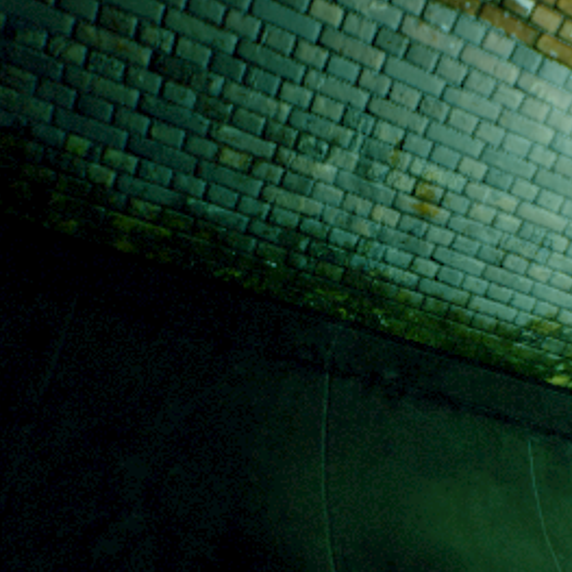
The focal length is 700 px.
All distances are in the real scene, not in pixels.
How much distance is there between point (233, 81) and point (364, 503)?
6.50ft

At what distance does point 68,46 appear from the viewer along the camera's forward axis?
3.06 m

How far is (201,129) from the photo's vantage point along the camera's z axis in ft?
10.6

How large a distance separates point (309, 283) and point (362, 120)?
0.85 meters

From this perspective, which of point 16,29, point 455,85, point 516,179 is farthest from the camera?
point 516,179

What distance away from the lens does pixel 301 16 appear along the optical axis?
3066mm

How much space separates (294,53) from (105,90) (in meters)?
0.83

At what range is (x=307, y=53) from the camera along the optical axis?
10.3 feet

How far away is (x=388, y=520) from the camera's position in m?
3.09

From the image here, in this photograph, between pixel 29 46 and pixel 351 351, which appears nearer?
pixel 29 46

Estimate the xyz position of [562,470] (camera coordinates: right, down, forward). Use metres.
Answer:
(1.58, 1.05, 3.74)

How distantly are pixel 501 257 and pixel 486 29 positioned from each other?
1.14 metres

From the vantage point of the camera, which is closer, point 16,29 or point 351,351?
point 16,29

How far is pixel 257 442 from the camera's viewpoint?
3.17 meters

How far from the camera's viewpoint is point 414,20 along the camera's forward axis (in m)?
3.10

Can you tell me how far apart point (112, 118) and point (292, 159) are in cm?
81

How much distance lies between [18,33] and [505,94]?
2129mm

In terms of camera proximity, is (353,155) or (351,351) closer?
(353,155)

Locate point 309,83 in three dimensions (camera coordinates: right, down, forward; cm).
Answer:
(13, -90, 318)

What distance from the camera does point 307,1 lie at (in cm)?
304

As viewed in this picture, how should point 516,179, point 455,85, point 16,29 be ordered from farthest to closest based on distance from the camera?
point 516,179, point 455,85, point 16,29

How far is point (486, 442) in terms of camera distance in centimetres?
366

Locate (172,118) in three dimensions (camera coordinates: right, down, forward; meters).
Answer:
(-0.47, -0.73, 3.20)
